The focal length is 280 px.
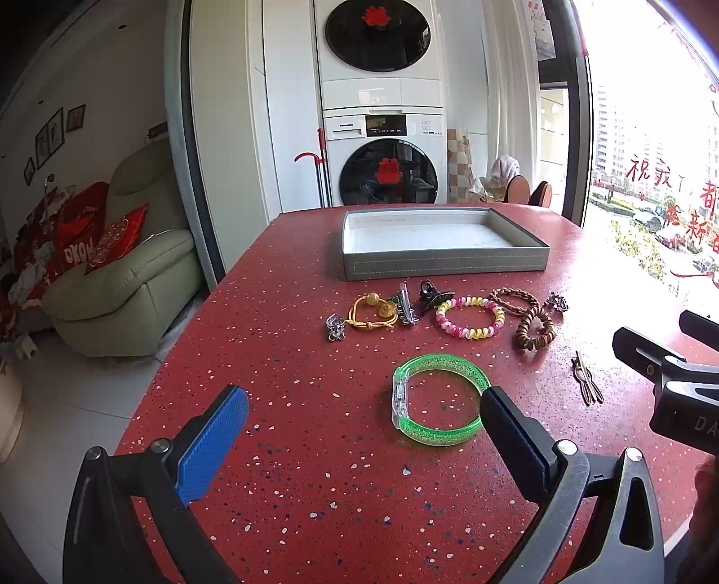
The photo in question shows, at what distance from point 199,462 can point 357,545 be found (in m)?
0.103

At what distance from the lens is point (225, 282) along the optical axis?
0.382m

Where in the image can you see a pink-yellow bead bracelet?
(470, 317)

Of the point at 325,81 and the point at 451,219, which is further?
the point at 325,81

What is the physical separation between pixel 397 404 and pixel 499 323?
0.454 ft

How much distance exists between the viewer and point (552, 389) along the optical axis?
0.179 meters

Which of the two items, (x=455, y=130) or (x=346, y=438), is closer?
(x=346, y=438)

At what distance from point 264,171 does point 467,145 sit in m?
1.058

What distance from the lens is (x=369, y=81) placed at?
98.7 centimetres

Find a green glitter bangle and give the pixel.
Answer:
(438, 400)

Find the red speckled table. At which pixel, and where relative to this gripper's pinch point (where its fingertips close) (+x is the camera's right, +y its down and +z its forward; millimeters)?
[292,360], offset (-61, 12, 107)

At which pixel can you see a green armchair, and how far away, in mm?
[126,279], 688 mm

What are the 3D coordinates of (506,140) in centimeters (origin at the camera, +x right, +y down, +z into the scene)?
(71.5, -82.5, 105.7)

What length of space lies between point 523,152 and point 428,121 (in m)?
0.488

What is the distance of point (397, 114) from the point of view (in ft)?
3.578

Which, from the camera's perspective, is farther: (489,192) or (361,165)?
(361,165)

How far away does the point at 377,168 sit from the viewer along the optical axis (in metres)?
1.239

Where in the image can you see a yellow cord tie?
(373, 311)

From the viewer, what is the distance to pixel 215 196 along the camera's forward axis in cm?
98.9

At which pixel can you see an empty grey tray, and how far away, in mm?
[445, 265], 334 mm

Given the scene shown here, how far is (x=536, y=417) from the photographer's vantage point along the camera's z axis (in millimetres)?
162

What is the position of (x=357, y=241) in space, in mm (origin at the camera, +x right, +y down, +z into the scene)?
(-8, -109, 454)

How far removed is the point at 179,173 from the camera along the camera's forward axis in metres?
0.901
